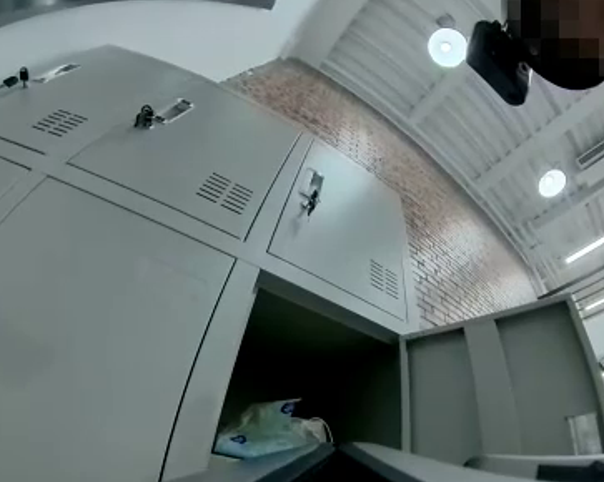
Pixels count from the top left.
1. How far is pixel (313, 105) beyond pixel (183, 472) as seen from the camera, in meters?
~2.041 metres
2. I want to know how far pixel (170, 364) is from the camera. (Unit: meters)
~0.187 metres
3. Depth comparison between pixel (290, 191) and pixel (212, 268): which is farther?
pixel (290, 191)
